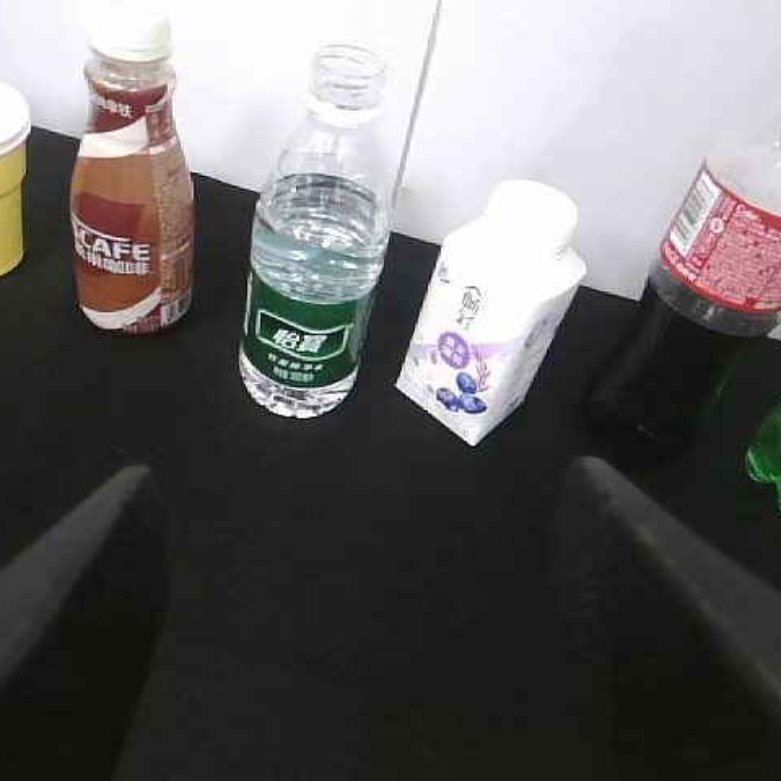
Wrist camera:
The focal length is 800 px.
Find the true width of the cestbon @ (314, 244). A rough figure will do. Answer in a sentence.
From the image, the width of the cestbon @ (314, 244) is estimated at 58 mm.
I need the length of the cestbon @ (314, 244). A rough figure will do. Answer in a sentence.
The physical length of the cestbon @ (314, 244) comes to roughly 166 mm.
please estimate depth for the cestbon @ (314, 244)
A rough figure will do. Answer in a sentence.
The scene depth at the cestbon @ (314, 244) is 325 mm.
